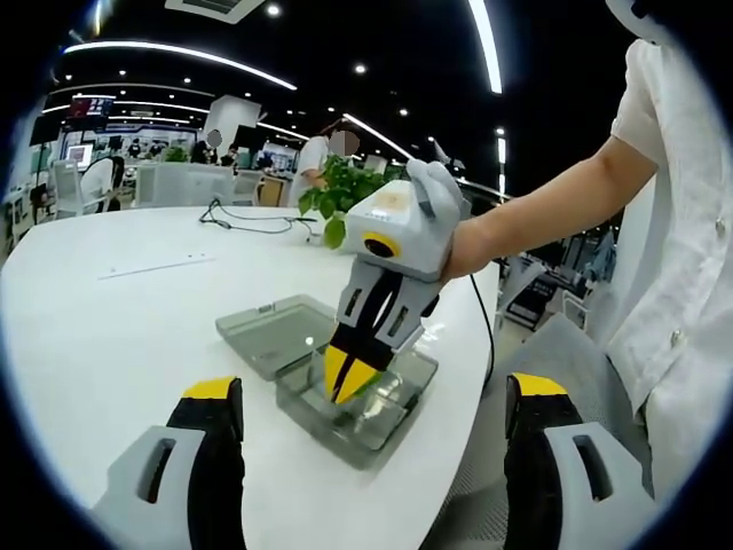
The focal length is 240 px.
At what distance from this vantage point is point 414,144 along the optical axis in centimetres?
482.7

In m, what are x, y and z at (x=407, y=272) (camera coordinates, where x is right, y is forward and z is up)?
(0.028, 0.191, 0.001)

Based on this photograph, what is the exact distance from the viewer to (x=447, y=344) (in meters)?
0.42

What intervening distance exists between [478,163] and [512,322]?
12.422ft

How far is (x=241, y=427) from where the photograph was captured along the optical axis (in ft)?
0.24

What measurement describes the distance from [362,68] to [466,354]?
13.596 ft

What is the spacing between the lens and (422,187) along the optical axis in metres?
0.15

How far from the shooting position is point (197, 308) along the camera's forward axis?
11.48 inches

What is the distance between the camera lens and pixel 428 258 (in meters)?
0.17

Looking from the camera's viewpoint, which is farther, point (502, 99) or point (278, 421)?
point (502, 99)

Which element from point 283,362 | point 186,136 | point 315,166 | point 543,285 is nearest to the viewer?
point 283,362

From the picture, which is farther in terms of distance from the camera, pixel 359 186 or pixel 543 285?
pixel 543 285

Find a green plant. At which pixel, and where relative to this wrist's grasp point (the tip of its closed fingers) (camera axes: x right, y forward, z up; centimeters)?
[344, 189], offset (-8.7, 57.3, 30.9)

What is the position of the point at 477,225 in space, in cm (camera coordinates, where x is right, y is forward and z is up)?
(10.3, 21.8, 4.7)

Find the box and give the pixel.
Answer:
(388,431)

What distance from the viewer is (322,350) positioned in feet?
0.84

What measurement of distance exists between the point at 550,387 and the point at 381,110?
515.4 cm

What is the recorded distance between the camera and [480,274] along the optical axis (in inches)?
43.52

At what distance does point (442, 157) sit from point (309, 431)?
235.9 cm
